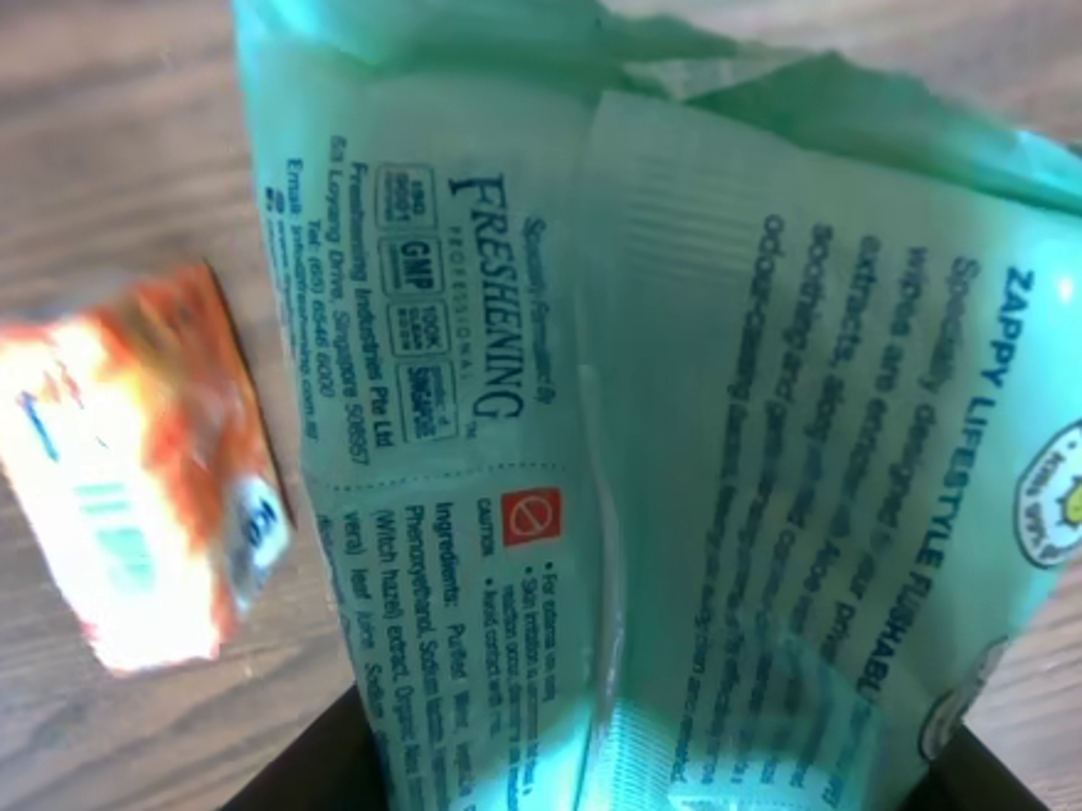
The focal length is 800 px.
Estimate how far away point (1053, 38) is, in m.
0.171
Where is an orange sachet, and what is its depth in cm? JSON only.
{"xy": [136, 467], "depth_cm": 14.8}
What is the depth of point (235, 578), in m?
0.175
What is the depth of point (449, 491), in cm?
6.2
